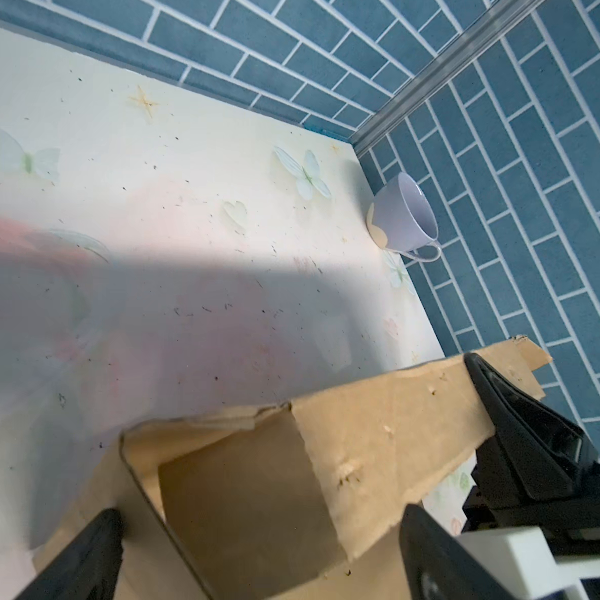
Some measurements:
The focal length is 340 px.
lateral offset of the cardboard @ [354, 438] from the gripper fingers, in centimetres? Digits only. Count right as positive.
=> 3.7
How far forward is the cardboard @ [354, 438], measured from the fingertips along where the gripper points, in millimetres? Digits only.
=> 33
